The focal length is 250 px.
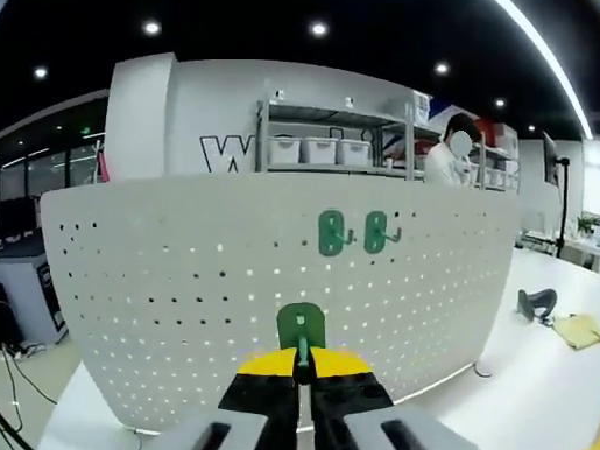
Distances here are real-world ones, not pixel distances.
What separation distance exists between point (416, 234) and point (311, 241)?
5.02 inches

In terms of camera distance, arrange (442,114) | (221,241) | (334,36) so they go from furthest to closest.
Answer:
(442,114), (334,36), (221,241)

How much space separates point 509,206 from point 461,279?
170mm

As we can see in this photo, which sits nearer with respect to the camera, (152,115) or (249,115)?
(152,115)

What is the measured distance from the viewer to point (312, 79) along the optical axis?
2.594 m

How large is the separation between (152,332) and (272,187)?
196 millimetres

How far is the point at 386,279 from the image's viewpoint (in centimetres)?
26.2

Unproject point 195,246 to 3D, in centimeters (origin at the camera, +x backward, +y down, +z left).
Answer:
(-20.6, 1.9, 9.4)

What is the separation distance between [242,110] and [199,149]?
0.635 meters

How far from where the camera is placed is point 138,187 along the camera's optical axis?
0.599 ft

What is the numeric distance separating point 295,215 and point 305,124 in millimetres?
2652

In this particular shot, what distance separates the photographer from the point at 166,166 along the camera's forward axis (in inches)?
90.44

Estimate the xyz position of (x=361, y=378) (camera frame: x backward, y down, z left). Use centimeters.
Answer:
(-7.1, 5.2, -2.1)

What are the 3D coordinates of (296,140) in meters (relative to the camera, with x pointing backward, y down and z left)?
(-2.090, -0.747, 0.030)

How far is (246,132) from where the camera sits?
249.2cm

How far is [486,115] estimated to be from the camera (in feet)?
11.469

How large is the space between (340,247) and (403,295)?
0.113m

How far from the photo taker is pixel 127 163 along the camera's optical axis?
1929 mm

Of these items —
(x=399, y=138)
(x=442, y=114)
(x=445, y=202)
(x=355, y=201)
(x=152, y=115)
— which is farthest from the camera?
(x=442, y=114)

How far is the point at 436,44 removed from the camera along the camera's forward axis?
6.763ft

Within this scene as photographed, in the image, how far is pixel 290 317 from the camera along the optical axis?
0.121 m

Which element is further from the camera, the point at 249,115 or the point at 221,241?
the point at 249,115
